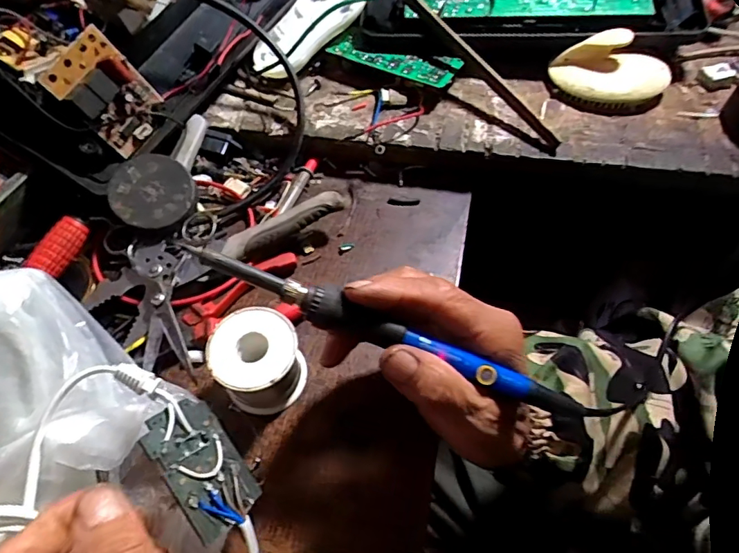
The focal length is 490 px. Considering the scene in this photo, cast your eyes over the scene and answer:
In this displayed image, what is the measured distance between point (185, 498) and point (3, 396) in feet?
0.328

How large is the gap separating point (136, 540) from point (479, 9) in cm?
45.0

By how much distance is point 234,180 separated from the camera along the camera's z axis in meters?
0.407

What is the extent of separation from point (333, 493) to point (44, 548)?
0.474 feet

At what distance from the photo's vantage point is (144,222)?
1.111 ft

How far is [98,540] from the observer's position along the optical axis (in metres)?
0.175

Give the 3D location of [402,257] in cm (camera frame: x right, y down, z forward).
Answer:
(2.5, -1.5, 37.6)

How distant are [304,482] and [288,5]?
0.401m

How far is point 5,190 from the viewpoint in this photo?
13.83 inches

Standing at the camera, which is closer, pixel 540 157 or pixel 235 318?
pixel 235 318

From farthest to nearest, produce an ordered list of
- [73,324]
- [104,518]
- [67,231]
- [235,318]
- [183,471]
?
1. [67,231]
2. [235,318]
3. [73,324]
4. [183,471]
5. [104,518]

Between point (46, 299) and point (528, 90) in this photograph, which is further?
point (528, 90)

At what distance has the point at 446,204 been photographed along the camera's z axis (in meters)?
0.405

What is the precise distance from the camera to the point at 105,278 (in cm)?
34.5

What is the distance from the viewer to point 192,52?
41.8 centimetres

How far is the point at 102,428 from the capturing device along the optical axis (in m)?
0.241

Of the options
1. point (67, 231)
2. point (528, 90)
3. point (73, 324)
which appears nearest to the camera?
point (73, 324)

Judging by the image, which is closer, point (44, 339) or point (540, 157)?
point (44, 339)

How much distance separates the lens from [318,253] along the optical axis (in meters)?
0.377

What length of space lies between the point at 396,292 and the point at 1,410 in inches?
7.69

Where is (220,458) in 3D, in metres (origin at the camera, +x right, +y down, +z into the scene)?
(-0.075, 0.091, 0.246)

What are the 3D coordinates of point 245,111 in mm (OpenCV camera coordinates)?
(-106, -141, 419)

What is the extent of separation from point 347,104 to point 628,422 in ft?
1.051
